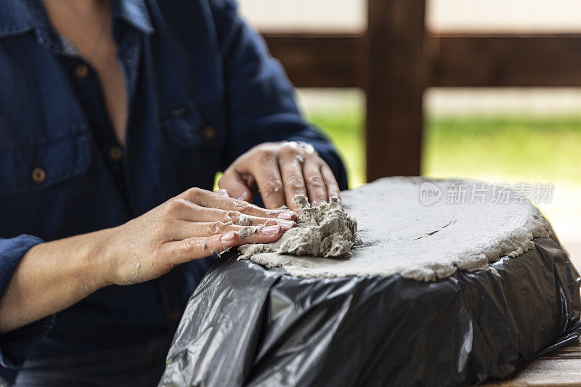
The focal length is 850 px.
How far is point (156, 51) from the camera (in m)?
0.888
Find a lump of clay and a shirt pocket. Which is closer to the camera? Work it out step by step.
Lump of clay: pixel (313, 233), depth ~ 66.5 cm
Shirt pocket: pixel (190, 128), depth ~ 89.7 cm
Depths: 66.5 < 89.7
Closer to the camera: lump of clay
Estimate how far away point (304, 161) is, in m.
0.781
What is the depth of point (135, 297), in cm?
85.4
